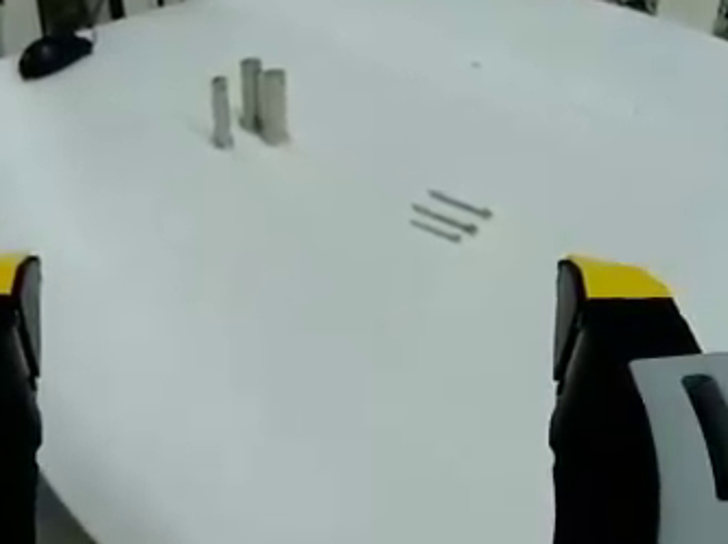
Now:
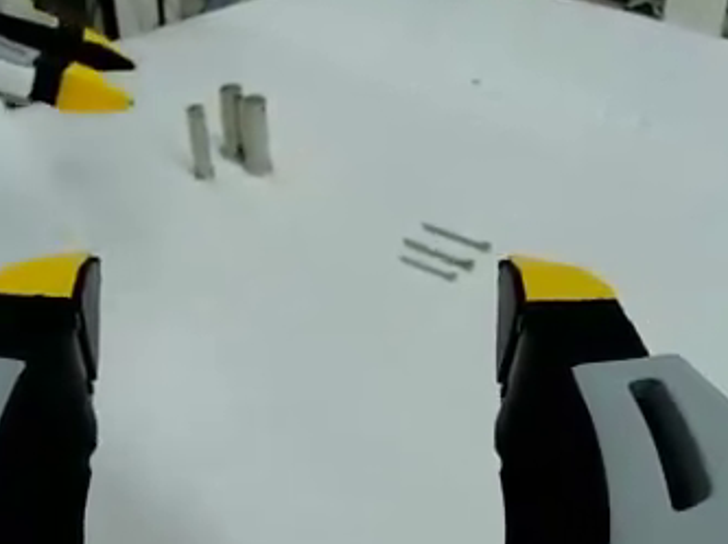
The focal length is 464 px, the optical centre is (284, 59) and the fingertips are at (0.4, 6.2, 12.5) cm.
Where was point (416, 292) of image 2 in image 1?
[426, 255]
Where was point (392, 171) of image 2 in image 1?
[399, 144]
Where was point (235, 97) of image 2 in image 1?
[255, 70]
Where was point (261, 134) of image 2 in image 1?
[279, 106]
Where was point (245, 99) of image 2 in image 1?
[265, 73]
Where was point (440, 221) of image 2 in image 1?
[445, 189]
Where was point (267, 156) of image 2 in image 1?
[284, 127]
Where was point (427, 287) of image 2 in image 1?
[435, 249]
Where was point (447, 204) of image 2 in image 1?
[449, 172]
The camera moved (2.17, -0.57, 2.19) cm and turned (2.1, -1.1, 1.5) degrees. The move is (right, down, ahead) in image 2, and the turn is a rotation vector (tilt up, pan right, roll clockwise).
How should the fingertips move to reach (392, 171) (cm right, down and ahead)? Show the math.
Same point in image 1: (399, 144)
Lens distortion: small
Without the rotation = (399, 144) rotated by (-2.1, 1.1, -1.5) degrees = (412, 159)
Shift in x = 412 - 392 = 20 px
Pixels from centre = 412 - 284 = 128 px
Depth = (focal length * move right - pixels from centre * move ahead) / shift = (464 * 2.17 - 128 * 2.19) / 20 = (1006.88 - 280.32) / 20 = 726.56 / 20 = 36.3 cm
Right of the camera: about 8.9 cm
Down from the camera: about 9.1 cm
Offset = (right, down, depth) - fingertips = (8.9, 9.1, 36.3) - (0.4, 6.2, 12.5) = (8.5, 2.9, 23.8) cm
If I closed now, would that point be between the fingertips? no
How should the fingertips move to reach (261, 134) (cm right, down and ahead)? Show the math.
Same point in image 1: (279, 106)
Lens distortion: small
Without the rotation = (279, 106) rotated by (-2.1, 1.1, -1.5) degrees = (289, 123)
Shift in x = 289 - 261 = 28 px
Pixels from centre = 289 - 284 = 5 px
Depth = (focal length * move right - pixels from centre * move ahead) / shift = (464 * 2.17 - 5 * 2.19) / 28 = (1006.88 - 10.95) / 28 = 995.93 / 28 = 35.6 cm
Right of the camera = (x - centre x) * depth / focal length = (261 - 284) * 35.6 / 464 = -1.8 cm
Down from the camera = (y - centre y) * depth / focal length = (134 - 59) * 35.6 / 464 = 5.8 cm
Offset = (right, down, depth) - fingertips = (-1.8, 5.8, 35.6) - (0.4, 6.2, 12.5) = (-2.2, -0.4, 23.1) cm
If I closed now, would that point be between the fingertips? no
